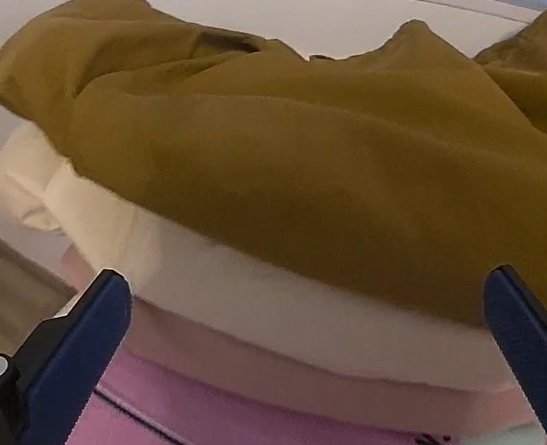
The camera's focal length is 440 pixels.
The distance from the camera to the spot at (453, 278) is 0.158 m.
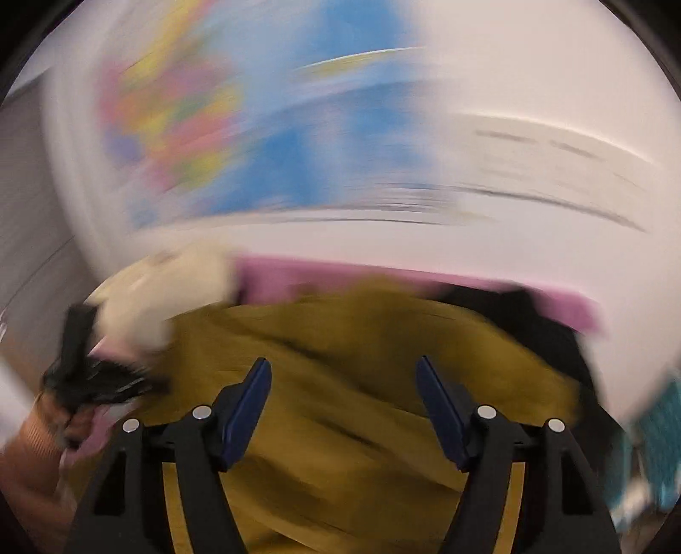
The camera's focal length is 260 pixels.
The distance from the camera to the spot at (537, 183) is 0.220 m.
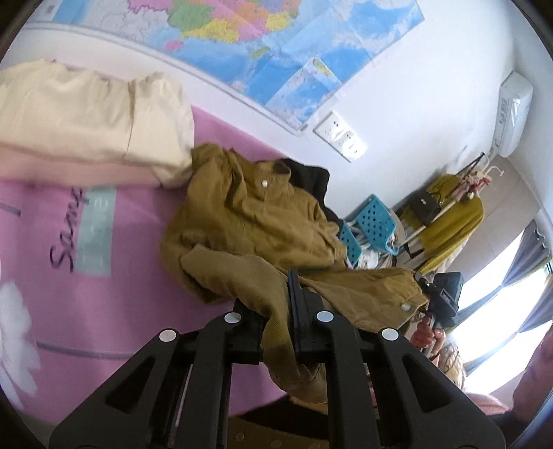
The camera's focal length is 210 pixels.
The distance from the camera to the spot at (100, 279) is 0.172 m.
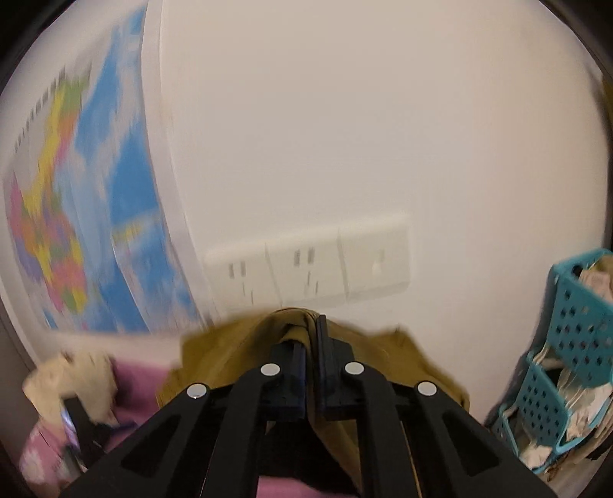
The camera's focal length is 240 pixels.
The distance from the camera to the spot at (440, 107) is 0.204 m.
